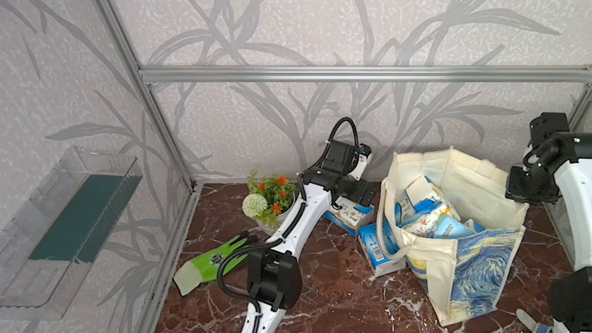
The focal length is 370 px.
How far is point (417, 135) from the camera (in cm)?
114.5
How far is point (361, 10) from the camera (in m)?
0.866
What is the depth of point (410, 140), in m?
1.160
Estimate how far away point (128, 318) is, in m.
0.952
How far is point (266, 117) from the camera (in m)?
1.090
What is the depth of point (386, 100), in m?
1.051
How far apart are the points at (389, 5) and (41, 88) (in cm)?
73.2
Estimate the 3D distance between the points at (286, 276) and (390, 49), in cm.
63.1
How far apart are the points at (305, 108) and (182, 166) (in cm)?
45.3
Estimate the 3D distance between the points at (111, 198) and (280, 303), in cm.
37.4
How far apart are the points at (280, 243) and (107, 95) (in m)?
0.580
